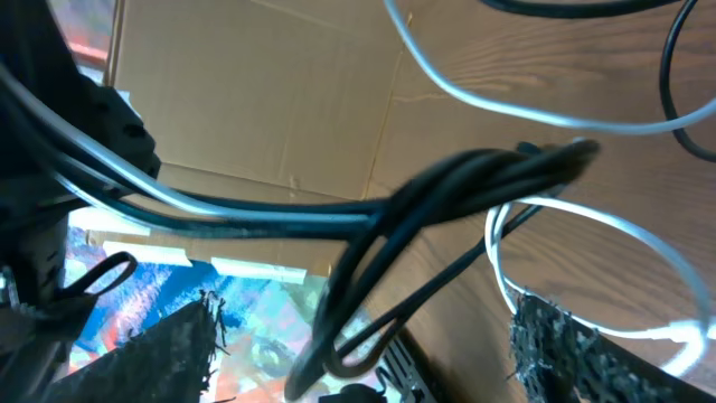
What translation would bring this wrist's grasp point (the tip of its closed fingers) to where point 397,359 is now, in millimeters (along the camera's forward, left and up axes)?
(450, -65, -206)

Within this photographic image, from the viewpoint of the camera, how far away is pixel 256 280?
3.011 ft

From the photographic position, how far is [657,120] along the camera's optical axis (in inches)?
10.87

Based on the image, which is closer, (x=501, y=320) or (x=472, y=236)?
(x=501, y=320)

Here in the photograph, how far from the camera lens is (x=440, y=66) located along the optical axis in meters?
0.651

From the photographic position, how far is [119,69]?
734 mm

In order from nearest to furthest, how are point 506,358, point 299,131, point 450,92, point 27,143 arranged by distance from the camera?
point 27,143 < point 506,358 < point 450,92 < point 299,131

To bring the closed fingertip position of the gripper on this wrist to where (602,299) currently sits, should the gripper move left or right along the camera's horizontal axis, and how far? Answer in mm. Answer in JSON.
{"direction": "right", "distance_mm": 200}

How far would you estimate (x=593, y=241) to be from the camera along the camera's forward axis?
0.307m

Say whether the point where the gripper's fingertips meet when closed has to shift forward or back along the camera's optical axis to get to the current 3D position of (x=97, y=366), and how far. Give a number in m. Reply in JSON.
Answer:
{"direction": "back", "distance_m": 0.035}

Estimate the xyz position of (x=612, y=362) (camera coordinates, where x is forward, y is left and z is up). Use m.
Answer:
(0.062, -0.045, -0.028)

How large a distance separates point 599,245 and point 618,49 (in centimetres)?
17.5

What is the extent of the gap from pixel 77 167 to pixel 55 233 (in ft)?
0.169

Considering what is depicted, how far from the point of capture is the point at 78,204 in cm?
12.9

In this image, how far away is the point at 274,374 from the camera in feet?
3.178

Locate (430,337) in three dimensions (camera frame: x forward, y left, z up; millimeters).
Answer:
(518, -108, -197)

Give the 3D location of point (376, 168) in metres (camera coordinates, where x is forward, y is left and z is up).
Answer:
(0.879, -0.053, 0.076)

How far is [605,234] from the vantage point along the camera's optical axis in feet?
0.976

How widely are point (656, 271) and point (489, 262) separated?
18.1cm

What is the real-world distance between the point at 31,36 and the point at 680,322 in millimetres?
357

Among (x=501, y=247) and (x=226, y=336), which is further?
(x=226, y=336)

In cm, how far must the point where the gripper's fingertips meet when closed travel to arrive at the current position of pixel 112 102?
11.9

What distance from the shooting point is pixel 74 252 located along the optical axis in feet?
2.591

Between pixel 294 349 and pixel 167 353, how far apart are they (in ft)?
3.238

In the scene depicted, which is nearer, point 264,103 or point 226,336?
point 264,103

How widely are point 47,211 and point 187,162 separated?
0.730 meters

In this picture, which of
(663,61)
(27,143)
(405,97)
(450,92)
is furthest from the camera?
(405,97)
